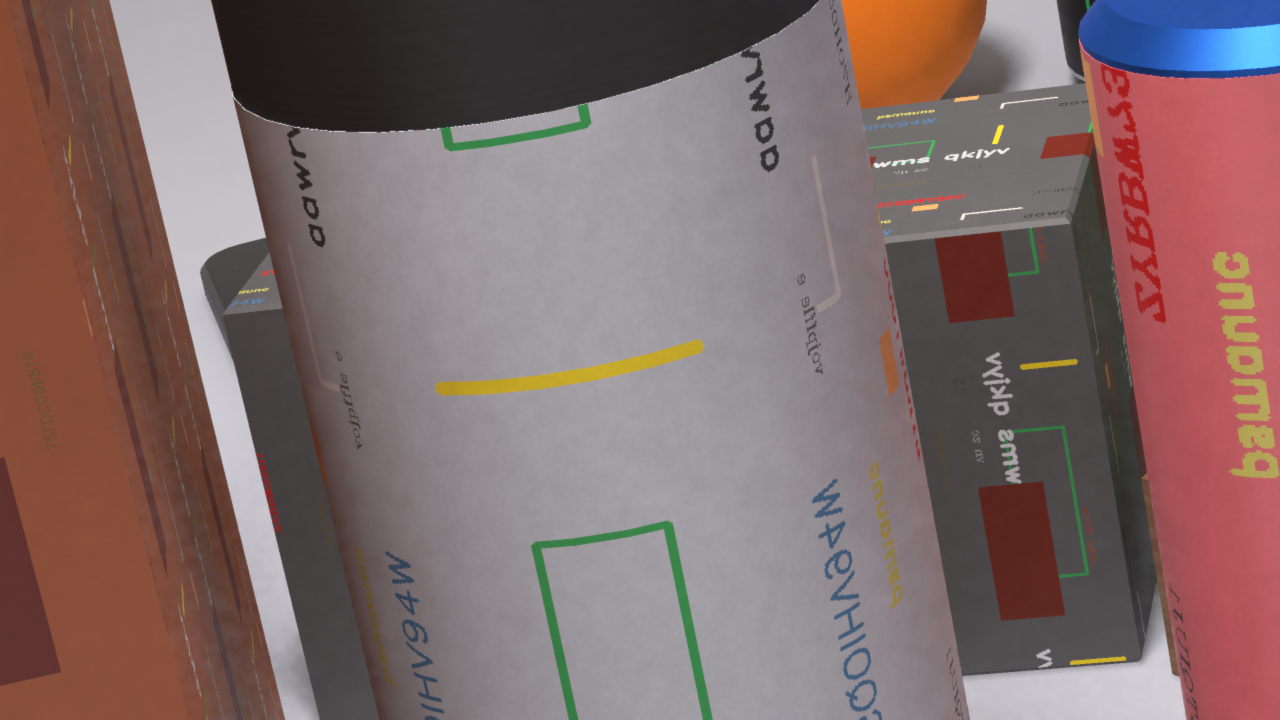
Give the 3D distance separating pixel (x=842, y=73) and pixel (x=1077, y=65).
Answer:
roughly 0.421 m
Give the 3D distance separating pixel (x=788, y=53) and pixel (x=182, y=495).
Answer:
roughly 0.103 m
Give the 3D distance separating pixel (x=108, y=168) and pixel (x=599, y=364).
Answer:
roughly 0.081 m
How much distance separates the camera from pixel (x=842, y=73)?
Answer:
It's roughly 0.508 m from the lens.
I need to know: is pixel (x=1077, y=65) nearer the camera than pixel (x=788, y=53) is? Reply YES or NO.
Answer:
NO
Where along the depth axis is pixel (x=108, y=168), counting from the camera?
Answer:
Estimated at 0.536 m.
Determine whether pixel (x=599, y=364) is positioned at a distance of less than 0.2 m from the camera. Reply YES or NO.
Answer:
NO
